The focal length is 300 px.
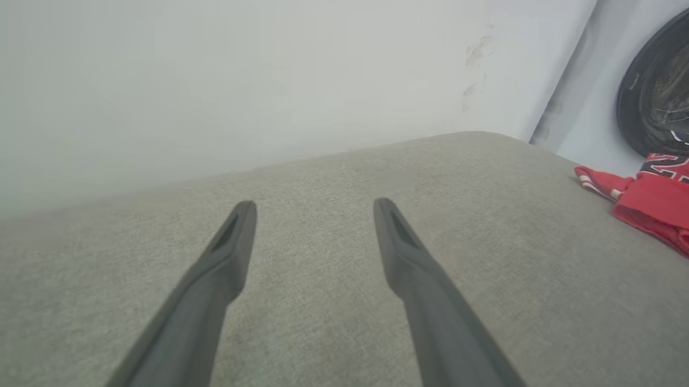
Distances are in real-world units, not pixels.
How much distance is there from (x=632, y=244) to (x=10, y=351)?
46.6 centimetres

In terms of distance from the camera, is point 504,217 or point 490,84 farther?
point 490,84

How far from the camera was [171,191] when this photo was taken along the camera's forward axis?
0.27 m

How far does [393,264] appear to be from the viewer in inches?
3.28

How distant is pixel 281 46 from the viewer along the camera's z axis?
16.89 inches

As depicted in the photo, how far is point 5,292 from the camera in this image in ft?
0.52

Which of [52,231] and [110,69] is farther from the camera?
[110,69]

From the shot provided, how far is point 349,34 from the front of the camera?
1.580 feet

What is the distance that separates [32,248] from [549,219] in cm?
43.6

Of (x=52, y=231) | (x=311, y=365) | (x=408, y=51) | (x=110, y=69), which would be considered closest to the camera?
(x=311, y=365)

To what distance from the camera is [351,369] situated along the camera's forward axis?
0.15 metres

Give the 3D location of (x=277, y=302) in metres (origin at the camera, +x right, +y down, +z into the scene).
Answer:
(-0.041, 0.065, 0.178)

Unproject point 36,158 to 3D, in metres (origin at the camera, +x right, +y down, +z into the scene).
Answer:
(-0.373, -0.042, 0.324)

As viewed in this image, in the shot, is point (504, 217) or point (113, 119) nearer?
point (504, 217)

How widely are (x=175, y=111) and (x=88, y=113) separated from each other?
0.10 m

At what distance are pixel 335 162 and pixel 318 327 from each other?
229mm

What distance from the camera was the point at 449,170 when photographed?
0.36 metres

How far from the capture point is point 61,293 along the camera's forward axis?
16.4 centimetres

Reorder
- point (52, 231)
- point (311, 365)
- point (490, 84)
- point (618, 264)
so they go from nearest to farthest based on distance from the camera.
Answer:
point (311, 365) < point (52, 231) < point (618, 264) < point (490, 84)

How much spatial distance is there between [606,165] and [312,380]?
133.5 centimetres

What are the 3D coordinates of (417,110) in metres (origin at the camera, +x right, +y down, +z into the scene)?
(0.165, -0.190, 0.678)

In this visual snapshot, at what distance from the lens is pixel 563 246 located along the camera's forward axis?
0.26 meters

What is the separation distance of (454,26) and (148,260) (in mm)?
681
